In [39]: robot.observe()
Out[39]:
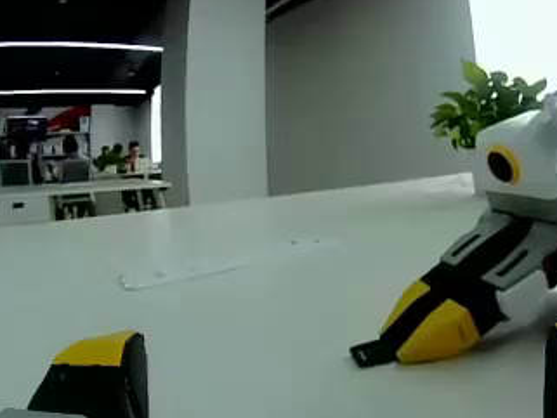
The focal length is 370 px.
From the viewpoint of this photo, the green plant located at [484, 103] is 80.0 cm away.
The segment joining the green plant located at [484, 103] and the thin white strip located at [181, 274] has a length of 82.1 cm.
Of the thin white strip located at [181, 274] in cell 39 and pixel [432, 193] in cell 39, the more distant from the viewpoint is pixel [432, 193] in cell 39.
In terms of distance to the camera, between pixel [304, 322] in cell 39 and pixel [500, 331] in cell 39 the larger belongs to pixel [304, 322] in cell 39.
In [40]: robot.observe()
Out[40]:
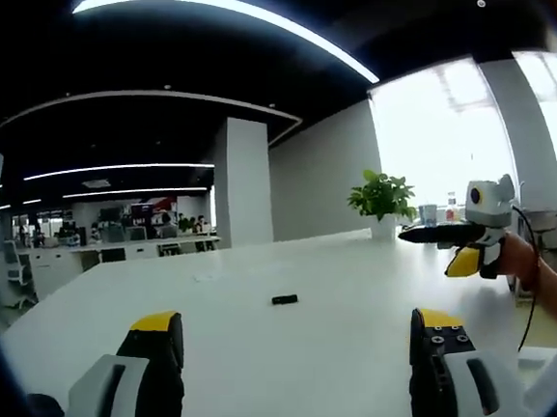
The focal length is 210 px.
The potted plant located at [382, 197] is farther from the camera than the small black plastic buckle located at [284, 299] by 58.8 cm.
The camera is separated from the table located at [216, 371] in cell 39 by 21.2 cm.
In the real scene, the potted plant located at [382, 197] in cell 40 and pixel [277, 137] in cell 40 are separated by 329.1 cm, point to point.
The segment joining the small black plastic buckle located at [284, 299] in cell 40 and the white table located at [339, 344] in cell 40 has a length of 15.2 cm.
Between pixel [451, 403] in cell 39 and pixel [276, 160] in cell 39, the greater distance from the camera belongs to pixel [276, 160] in cell 39.
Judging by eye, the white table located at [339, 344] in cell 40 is 16.0 cm from the camera.
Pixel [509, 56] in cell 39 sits 189.4 cm from the camera.
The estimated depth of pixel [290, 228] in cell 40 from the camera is 379.3 cm.
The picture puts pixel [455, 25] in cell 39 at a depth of 213.3 cm.
